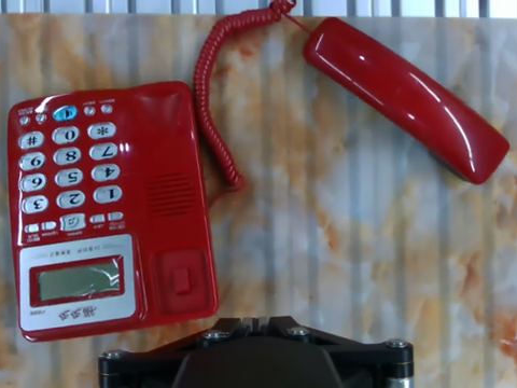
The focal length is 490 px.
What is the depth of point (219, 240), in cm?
45.2
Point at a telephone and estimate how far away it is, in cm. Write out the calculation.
Position in the image: (115, 267)
Endpoints: (91, 92), (121, 330)
Span in the image = sqrt((121 - 91)**2 + (330 - 92)**2) = 240 px
True span ~ 20.3 cm
Depth = focal length * true span / span in the image = 490 * 20.3 / 240 = 41.4 cm
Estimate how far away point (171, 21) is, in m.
0.448
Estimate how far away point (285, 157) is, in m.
0.450
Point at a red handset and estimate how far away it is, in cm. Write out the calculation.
Position in the image: (395, 87)
Endpoints: (315, 29), (497, 165)
Span in the image = sqrt((497 - 315)**2 + (165 - 29)**2) = 227 px
True span ~ 19.4 cm
Depth = focal length * true span / span in the image = 490 * 19.4 / 227 = 41.9 cm
